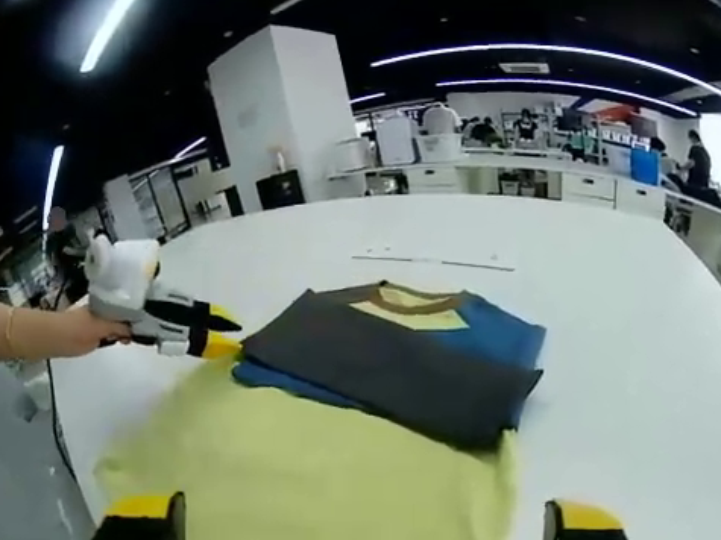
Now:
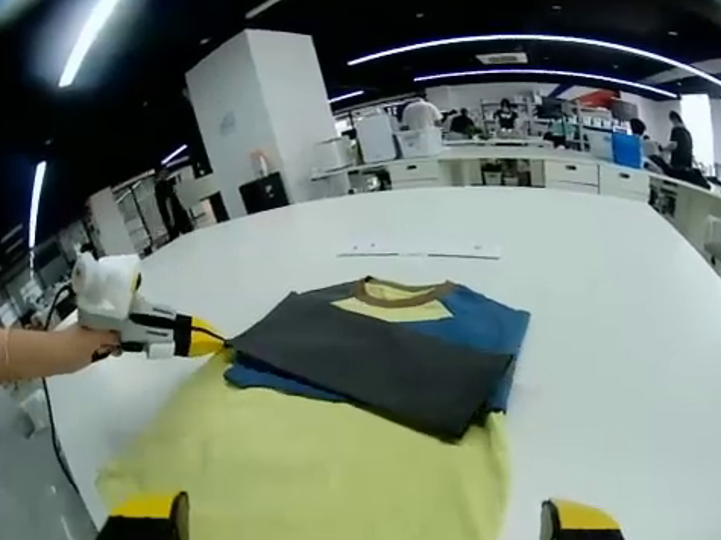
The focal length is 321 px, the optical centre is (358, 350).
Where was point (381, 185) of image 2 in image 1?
[398, 189]
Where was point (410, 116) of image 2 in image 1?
[430, 120]
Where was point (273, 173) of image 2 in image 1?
[291, 170]
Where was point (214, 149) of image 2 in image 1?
[233, 143]
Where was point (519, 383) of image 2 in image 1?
[532, 397]
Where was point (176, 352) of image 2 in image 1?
[190, 351]
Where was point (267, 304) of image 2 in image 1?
[283, 301]
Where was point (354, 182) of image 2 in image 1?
[371, 184]
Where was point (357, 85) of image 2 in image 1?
[379, 87]
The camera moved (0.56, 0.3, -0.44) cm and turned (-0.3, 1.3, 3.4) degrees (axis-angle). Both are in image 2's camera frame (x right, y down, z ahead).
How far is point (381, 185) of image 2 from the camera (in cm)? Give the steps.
Match in image 1: (398, 189)
Lens distortion: too large to triangulate
Depth: about 280.4 cm
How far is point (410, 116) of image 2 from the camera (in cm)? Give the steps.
Match in image 1: (430, 120)
Lens distortion: too large to triangulate
Depth: about 221.8 cm
